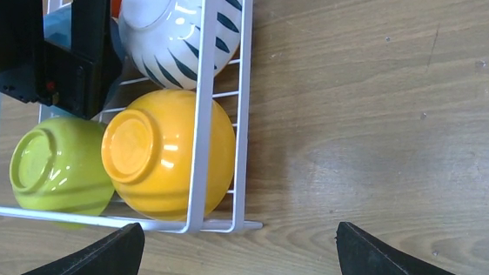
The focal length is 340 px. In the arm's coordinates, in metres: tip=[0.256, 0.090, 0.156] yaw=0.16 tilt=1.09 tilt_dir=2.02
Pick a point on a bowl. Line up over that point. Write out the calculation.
Bowl: pixel (159, 21)
Going straight down, the gripper lands at: (329, 232)
Gap right in the image: about -0.086 m
Gap up in the image: about 0.150 m
Image right, in the arm's axes = (cos(yaw), sin(yaw)) = (cos(0.16), sin(0.16)) = (0.987, 0.159)
Image up, in the arm's axes = (-sin(yaw), cos(yaw)) = (-0.159, 0.987)
Move = gap right * image right + gap up * image up = -0.086 * (0.987, 0.159) + 0.150 * (-0.159, 0.987) = (-0.109, 0.134) m
New position = tip + move = (0.256, 0.090) + (-0.109, 0.134) = (0.147, 0.224) m
Length of the move = sqrt((-0.109)^2 + 0.134^2) = 0.173 m
Lined up to begin with (within 0.02 m)? 0.173 >= 0.02, so no
